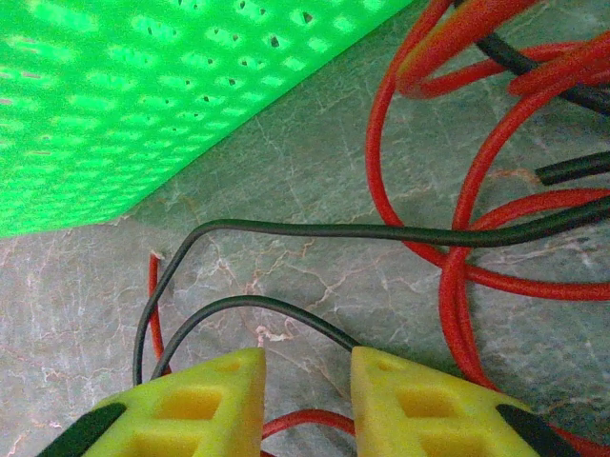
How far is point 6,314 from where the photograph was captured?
24.9 centimetres

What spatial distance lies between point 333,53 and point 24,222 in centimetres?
11.2

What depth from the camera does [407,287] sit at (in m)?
0.091

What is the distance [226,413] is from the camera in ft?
0.202

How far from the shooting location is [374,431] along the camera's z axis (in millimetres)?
64

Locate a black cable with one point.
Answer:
[249,302]

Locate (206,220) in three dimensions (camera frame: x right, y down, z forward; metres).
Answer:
(-0.037, -0.002, 0.135)

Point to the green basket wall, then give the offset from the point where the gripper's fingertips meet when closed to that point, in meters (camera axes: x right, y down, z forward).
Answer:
(143, 104), offset (-0.039, -0.063, -0.007)

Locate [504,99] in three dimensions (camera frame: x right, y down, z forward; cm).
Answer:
(4.3, -2.7, 8.0)

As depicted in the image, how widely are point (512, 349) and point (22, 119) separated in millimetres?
110

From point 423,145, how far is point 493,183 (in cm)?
1.9

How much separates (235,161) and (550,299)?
98 mm

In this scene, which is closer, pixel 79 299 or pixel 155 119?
pixel 155 119

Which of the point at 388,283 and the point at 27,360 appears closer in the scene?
the point at 388,283

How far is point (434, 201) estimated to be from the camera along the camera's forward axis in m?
0.088

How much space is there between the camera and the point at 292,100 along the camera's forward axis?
0.114 m

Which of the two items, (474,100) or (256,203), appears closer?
(474,100)

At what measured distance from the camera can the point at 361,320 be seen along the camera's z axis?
0.098m

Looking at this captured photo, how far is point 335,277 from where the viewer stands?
0.339 ft
